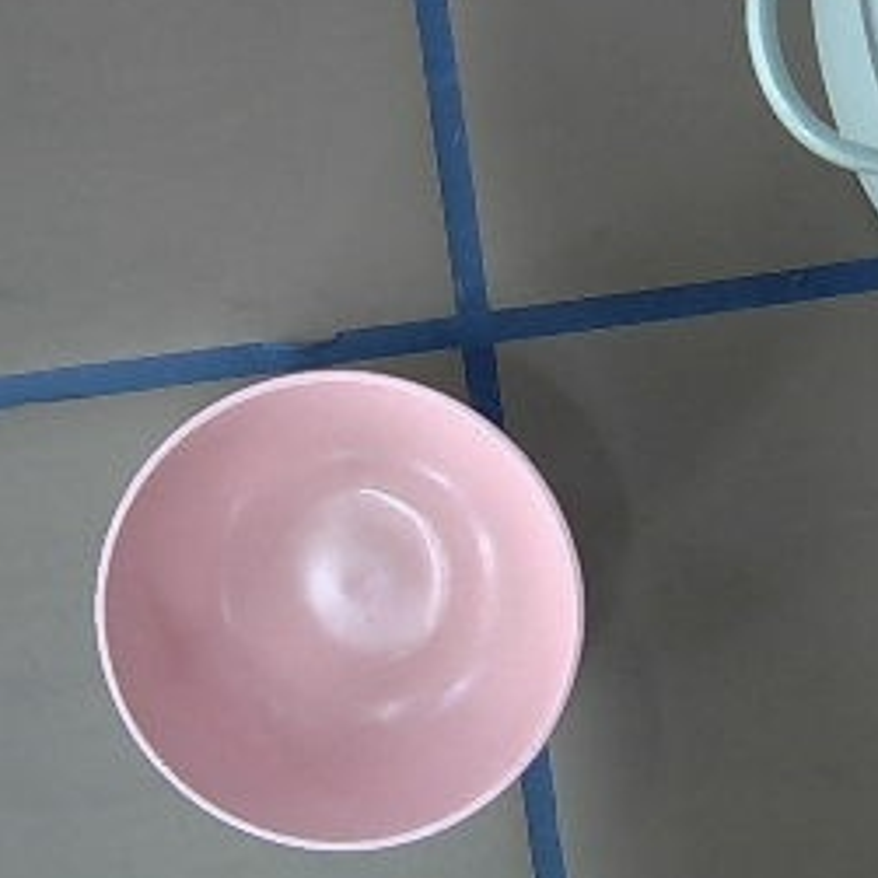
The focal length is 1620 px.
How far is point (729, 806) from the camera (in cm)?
51.0
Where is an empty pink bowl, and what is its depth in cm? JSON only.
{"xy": [341, 613], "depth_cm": 49.5}
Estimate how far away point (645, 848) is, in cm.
51.1
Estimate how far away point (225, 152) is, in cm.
48.6
